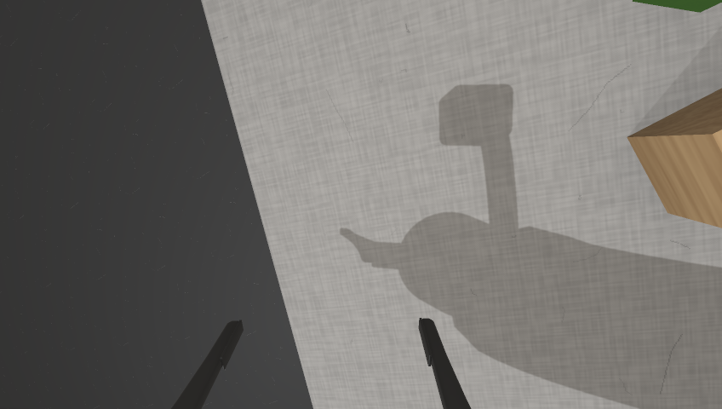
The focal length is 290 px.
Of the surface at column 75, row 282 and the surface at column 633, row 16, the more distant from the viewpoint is the surface at column 75, row 282.
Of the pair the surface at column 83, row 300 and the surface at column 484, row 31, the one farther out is the surface at column 83, row 300.
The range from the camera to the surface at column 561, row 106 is 16.2 cm.
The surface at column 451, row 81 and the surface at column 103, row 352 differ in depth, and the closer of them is the surface at column 451, row 81.
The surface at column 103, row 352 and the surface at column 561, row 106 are 165.7 cm apart.
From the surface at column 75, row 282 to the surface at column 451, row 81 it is 154.5 cm.
